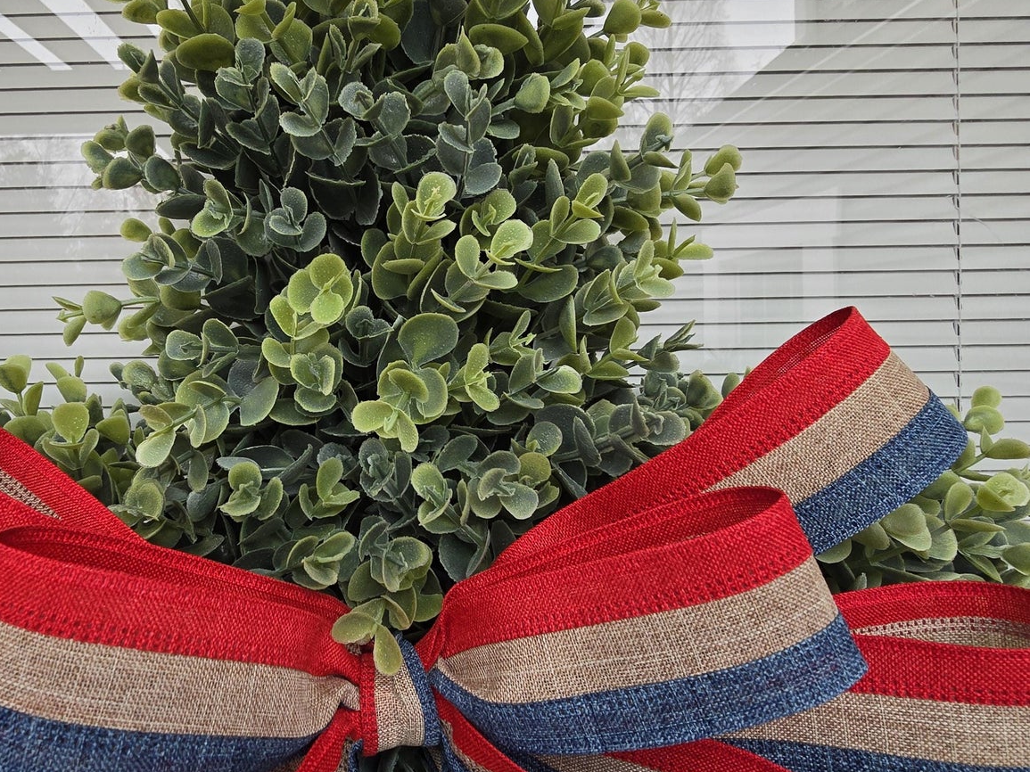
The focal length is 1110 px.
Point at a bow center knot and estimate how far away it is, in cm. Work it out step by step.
Pixel: (398, 704)
Endpoints: (400, 639), (403, 745)
Apparent size = √((403 − 400)² + (745 − 639)²) = 106 px
Physical size ≈ 3.7 cm
Depth = focal length × physical size ÷ apparent size = 1110 × 3.7 ÷ 106 = 38.7 cm
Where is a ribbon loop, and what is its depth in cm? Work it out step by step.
Pixel: (646, 632)
Endpoints: (433, 670), (832, 601)
Apparent size = √((832 − 433)² + (670 − 601)²) = 405 px
Physical size ≈ 12.6 cm
Depth = focal length × physical size ÷ apparent size = 1110 × 12.6 ÷ 405 = 34.5 cm
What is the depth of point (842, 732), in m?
0.378
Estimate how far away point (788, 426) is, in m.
0.388
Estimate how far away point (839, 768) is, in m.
0.379
